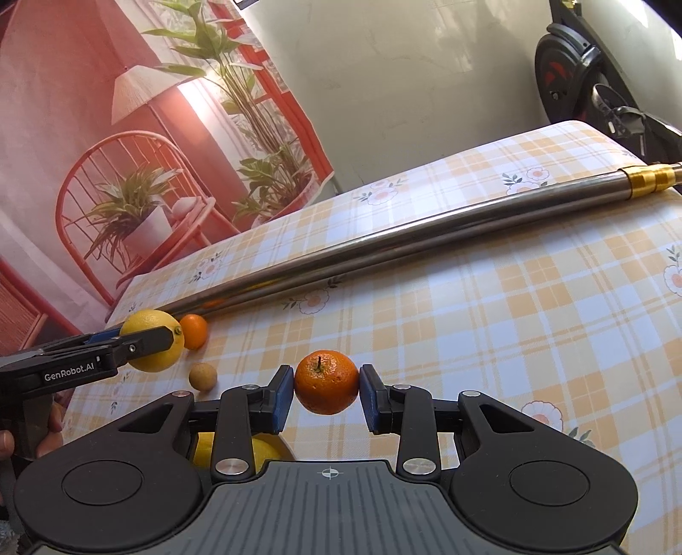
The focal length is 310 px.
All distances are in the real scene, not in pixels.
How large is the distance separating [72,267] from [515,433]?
854mm

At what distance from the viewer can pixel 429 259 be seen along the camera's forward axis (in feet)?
0.865

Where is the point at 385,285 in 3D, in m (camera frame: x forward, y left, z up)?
(0.269, -0.051, 0.011)

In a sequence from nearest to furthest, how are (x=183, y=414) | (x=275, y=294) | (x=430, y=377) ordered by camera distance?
1. (x=183, y=414)
2. (x=430, y=377)
3. (x=275, y=294)

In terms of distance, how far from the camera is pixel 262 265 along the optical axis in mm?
386

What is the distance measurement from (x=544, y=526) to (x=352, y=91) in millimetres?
1336

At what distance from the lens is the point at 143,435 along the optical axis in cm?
6.2

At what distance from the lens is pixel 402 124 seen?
3.753ft

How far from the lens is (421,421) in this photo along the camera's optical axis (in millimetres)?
76

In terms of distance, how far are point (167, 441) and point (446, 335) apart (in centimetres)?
19.2

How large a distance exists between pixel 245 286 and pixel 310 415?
0.163m

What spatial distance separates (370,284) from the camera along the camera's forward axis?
0.916ft

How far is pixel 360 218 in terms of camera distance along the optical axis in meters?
0.357

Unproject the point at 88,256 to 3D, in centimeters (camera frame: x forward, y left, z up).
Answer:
(62.0, 58.4, 10.3)

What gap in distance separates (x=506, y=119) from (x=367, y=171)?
0.682 meters

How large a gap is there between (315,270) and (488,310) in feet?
0.529

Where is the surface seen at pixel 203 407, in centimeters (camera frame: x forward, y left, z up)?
(8.6, 3.6, -3.2)

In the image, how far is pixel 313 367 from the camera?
0.434ft

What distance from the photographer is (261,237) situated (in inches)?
17.42

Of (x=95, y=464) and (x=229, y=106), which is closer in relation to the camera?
(x=95, y=464)

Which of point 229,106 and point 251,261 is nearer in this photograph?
point 251,261

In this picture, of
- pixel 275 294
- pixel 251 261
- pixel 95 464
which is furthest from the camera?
pixel 251 261

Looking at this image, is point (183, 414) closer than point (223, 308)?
Yes
